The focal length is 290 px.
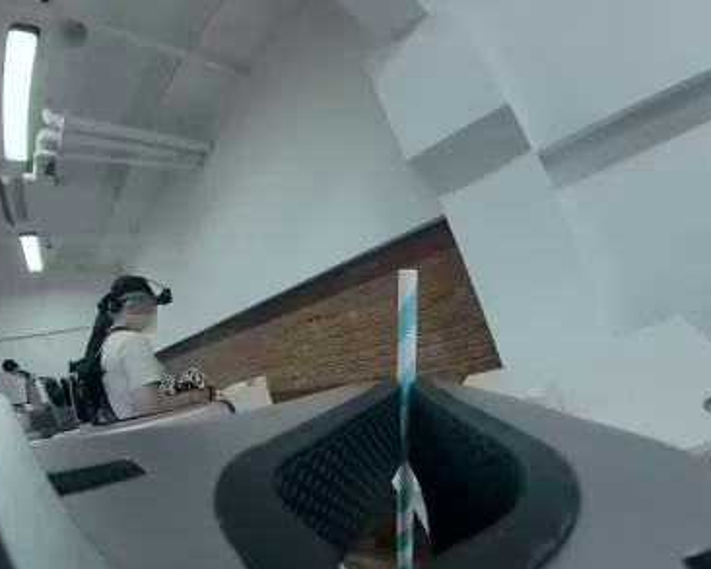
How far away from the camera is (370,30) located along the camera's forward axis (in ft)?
2.840

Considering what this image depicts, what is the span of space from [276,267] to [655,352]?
6.081 feet

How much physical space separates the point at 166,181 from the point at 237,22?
2.087m

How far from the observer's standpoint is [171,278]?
3.002 meters

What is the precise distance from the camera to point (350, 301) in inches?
65.96

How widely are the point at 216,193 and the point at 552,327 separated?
2.412m

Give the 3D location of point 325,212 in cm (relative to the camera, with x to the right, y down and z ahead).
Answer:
(-16.5, -37.4, 152.3)

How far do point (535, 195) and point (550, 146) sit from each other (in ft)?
0.688

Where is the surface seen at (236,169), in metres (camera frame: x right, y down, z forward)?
(-0.906, -0.813, 2.030)

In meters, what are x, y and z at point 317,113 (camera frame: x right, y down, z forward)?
(-0.241, -0.947, 1.484)

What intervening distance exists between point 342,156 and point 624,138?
128.7 centimetres

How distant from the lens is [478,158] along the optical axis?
901mm

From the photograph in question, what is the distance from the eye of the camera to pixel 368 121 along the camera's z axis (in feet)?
4.230

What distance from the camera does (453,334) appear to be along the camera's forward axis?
52.18 inches

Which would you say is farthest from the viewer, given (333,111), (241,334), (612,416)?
(241,334)

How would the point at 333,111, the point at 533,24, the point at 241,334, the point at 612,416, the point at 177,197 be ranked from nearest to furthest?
the point at 612,416 < the point at 533,24 < the point at 333,111 < the point at 241,334 < the point at 177,197

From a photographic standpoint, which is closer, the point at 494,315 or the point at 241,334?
the point at 494,315

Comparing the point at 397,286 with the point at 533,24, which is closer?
the point at 533,24

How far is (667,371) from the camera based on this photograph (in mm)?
572

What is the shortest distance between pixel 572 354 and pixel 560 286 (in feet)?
0.794

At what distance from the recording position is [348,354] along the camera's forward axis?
1.743 meters

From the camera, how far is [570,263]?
0.815 meters

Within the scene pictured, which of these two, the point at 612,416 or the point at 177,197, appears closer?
the point at 612,416
